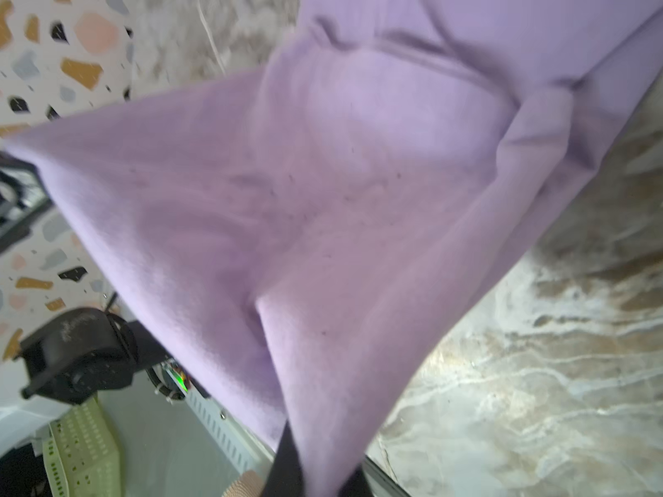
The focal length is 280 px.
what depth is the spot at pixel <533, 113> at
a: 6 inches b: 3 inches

a

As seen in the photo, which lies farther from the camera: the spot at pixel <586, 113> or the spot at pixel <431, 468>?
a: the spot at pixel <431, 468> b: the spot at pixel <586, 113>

a

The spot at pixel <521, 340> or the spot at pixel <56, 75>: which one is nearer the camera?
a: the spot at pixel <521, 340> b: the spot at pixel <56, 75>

a

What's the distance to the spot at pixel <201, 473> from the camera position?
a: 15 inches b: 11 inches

a

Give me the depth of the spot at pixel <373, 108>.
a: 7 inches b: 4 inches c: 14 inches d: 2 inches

a

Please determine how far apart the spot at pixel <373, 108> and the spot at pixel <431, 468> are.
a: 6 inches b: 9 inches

b

